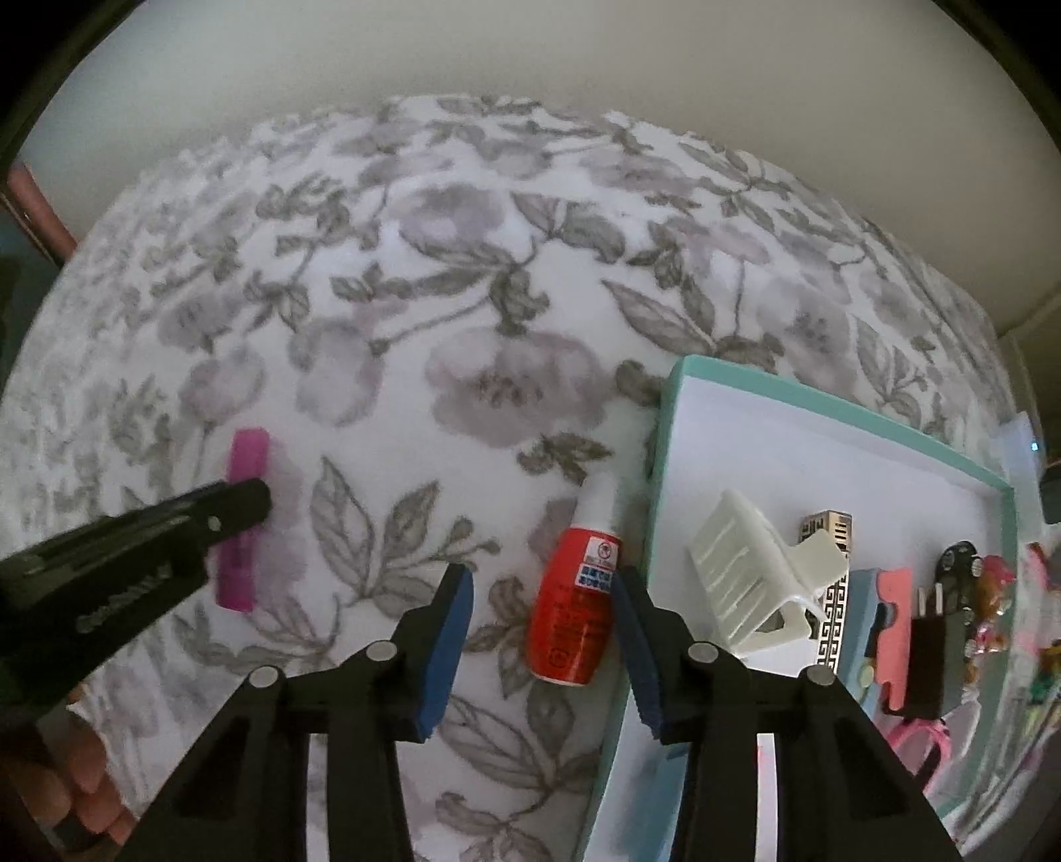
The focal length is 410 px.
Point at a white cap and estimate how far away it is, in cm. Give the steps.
Pixel: (598, 504)
Edges: (577, 496), (618, 505)
Apparent span = √((618 - 577)² + (505 - 496)²) = 42 px
Real span ≈ 1.5 cm
Depth = focal length × real span / apparent span = 410 × 1.5 / 42 = 14.6 cm
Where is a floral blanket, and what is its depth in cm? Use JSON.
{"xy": [463, 297], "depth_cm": 18.0}
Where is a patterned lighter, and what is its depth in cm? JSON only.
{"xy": [832, 582], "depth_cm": 11.2}
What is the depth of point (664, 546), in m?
0.149
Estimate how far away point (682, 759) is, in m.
0.111
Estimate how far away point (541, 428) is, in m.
0.164
